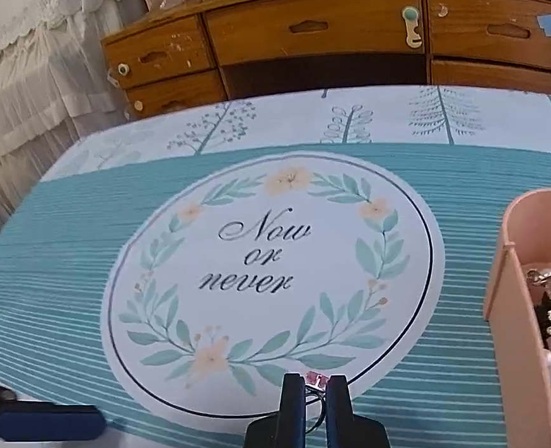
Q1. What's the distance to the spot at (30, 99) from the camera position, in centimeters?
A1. Maybe 105.0 cm.

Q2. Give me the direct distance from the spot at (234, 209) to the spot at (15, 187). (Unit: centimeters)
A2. That's roughly 156.2 cm.

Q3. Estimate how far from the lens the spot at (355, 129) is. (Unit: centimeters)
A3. Roughly 30.5 cm from the viewpoint.

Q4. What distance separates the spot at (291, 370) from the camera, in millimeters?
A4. It's roughly 161 mm from the lens.

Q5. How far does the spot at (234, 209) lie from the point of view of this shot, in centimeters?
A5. Somewhere near 26.0 cm.

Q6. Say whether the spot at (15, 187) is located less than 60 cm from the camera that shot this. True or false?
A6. False

